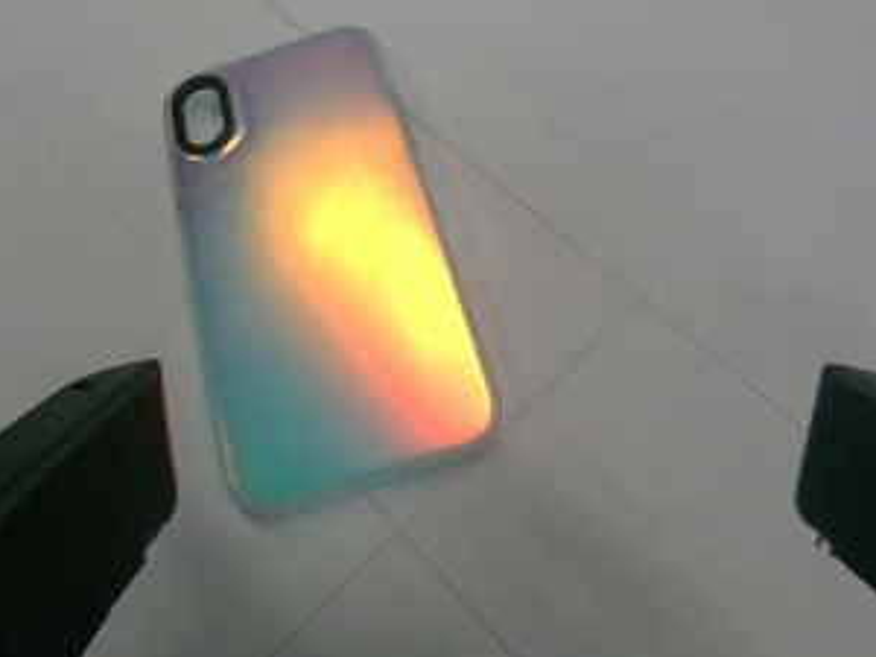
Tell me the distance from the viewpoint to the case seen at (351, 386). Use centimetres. 17.2 cm
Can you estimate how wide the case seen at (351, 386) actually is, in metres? 0.073 m
